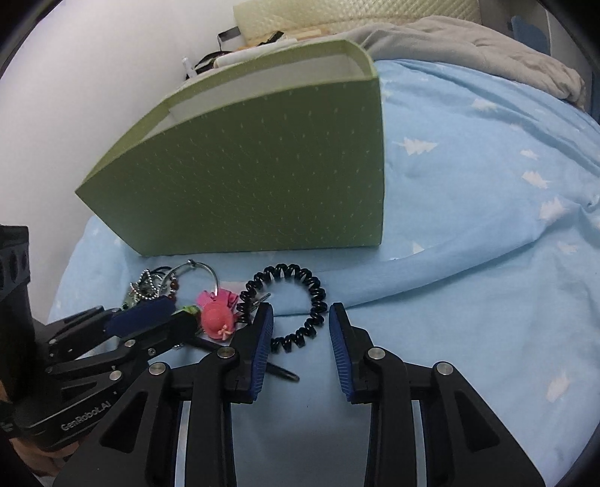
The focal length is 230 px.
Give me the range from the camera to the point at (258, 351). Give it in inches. 3.3 in
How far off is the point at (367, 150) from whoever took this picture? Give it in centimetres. 8.7 cm
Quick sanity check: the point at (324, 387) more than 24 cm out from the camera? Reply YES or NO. NO
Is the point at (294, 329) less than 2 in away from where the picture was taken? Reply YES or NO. NO
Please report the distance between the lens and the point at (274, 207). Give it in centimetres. 12.7 cm
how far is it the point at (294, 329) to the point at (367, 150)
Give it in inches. 4.0 in
